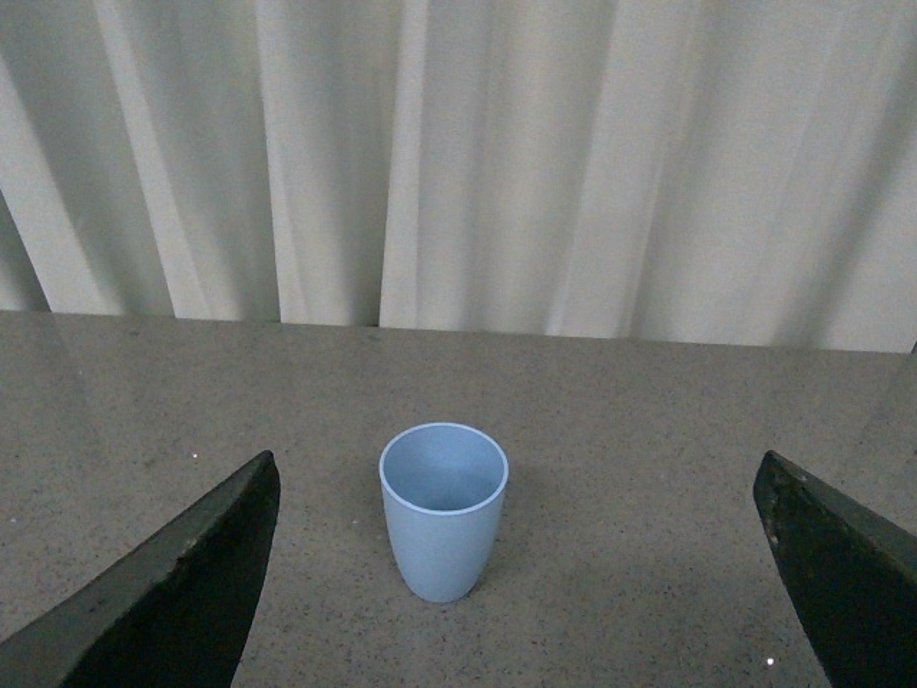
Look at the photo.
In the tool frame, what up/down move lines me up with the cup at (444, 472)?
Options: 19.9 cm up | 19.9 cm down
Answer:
19.9 cm down
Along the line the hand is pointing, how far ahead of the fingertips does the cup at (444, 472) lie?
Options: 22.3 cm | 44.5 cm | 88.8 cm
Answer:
22.3 cm
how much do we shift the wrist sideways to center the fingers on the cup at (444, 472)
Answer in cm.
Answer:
1.7 cm to the left
